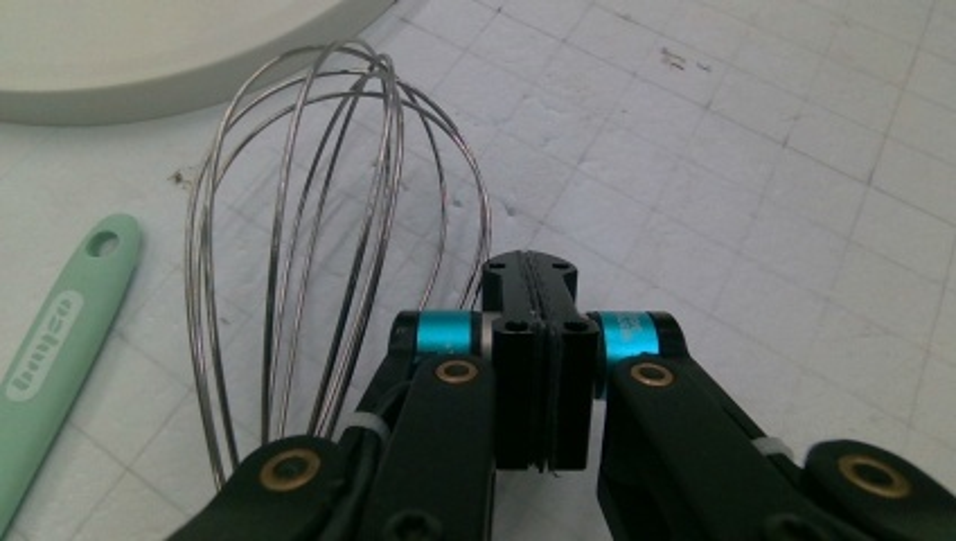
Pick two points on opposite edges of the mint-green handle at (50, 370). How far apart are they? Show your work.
True size ~ 1.5 cm
Endpoints: (17, 354), (82, 386)
Apparent size = sqrt((82 - 17)**2 + (386 - 354)**2) = 72 px
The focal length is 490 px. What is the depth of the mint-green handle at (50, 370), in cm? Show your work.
Depth = focal length * true size / apparent size = 490 * 1.5 / 72 = 10.2 cm
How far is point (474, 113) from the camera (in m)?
0.140
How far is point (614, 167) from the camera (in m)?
0.135
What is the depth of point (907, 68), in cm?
15.0
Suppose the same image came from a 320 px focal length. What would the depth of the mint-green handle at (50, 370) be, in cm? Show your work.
Depth = focal length * true size / apparent size = 320 * 1.5 / 72 = 6.7 cm
